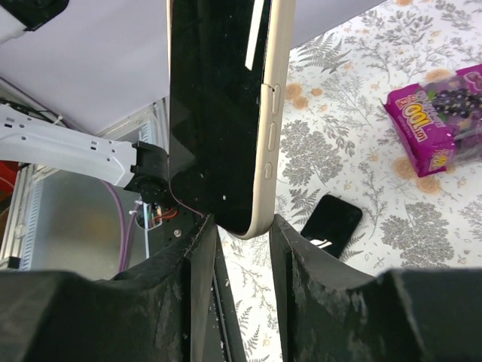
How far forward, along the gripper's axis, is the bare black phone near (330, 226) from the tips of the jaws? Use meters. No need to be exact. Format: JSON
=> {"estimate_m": 0.17}
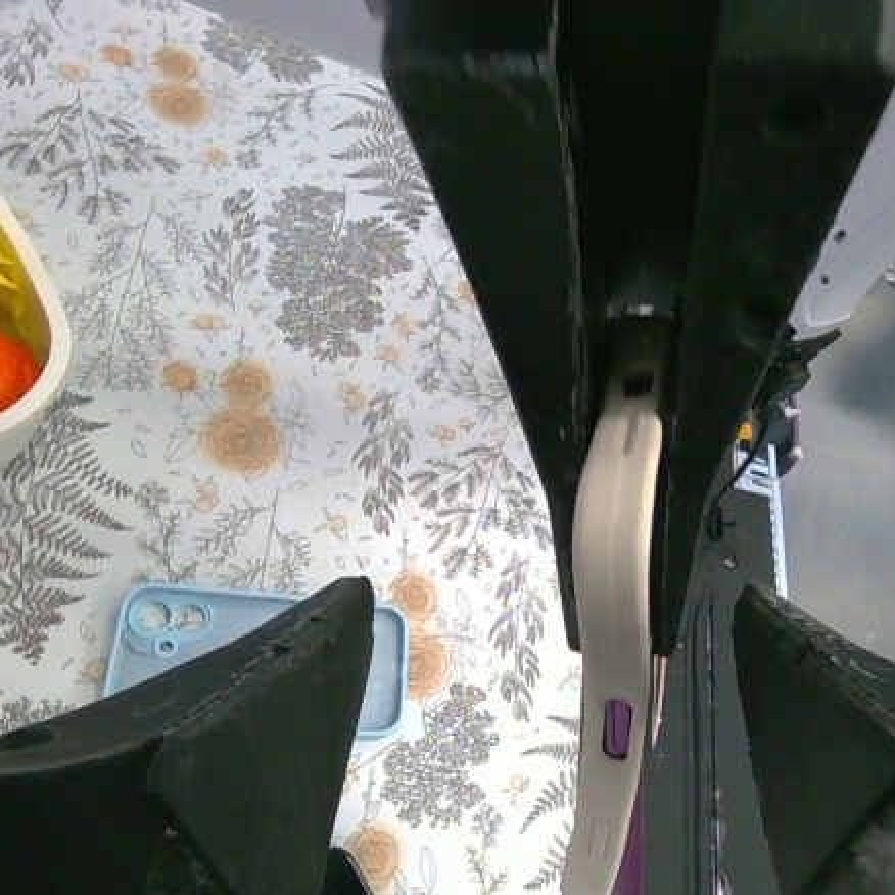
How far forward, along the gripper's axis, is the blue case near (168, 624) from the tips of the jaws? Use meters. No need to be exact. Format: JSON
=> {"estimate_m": 0.14}
